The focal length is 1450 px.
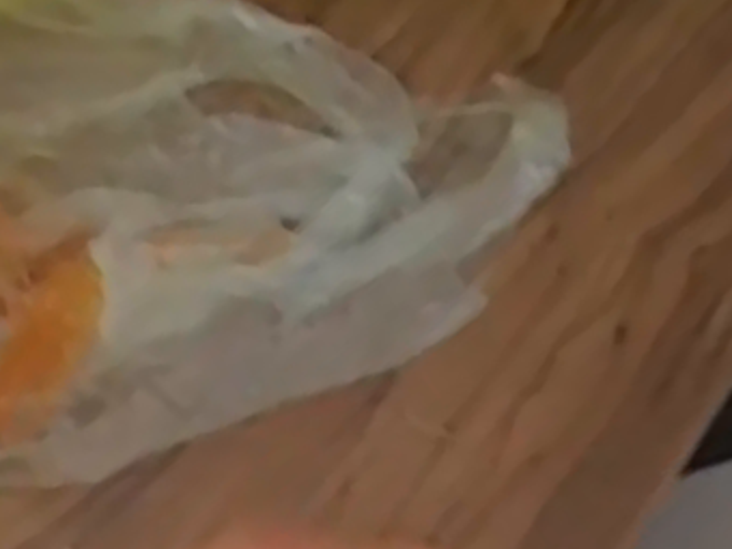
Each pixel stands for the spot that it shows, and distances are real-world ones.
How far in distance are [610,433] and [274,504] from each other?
11.9 centimetres

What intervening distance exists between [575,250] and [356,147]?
0.09 m

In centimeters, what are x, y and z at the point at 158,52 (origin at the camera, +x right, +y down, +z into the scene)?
(-8.0, -8.6, 55.1)

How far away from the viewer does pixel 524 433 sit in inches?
19.85

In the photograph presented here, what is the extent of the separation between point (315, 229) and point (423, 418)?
8.3cm

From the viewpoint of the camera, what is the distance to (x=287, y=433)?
50.1cm

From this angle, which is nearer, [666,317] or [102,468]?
[102,468]

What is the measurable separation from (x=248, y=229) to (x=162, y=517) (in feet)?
0.36

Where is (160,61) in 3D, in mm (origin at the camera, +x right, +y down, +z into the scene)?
(-80, -82, 552)

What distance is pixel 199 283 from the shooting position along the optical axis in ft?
1.55

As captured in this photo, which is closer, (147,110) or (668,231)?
(147,110)

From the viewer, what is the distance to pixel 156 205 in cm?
50.3

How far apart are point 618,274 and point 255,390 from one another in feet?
0.48

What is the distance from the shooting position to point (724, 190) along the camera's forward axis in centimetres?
58.0

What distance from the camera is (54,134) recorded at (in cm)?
50.7

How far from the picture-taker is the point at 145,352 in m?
0.47

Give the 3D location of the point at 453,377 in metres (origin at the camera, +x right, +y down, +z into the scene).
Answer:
(0.030, 0.036, 0.515)

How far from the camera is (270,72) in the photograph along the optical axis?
55.6cm

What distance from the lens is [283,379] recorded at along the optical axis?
1.682ft

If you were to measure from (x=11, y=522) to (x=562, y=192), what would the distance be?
0.802 feet
